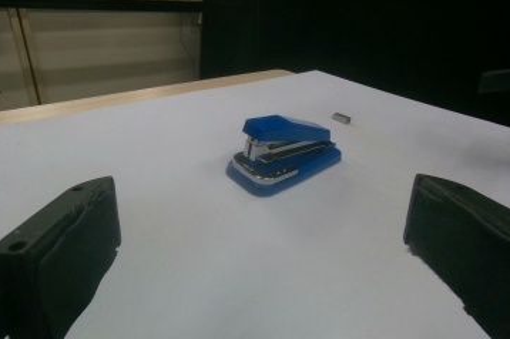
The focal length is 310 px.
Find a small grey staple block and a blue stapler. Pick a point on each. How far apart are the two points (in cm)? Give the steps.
Small grey staple block: pixel (341, 117), depth: about 45.3 cm
Blue stapler: pixel (289, 150), depth: about 30.6 cm
Gap in the image plane: about 11.8 cm
Depth gap = 45.3 - 30.6 = 14.7 cm
Distance = sqrt(gap in the image plane^2 + depth gap^2) = sqrt(11.8^2 + 14.7^2) = 18.9 cm
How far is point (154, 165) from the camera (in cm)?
30.6
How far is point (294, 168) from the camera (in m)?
0.295
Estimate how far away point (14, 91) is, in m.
1.255
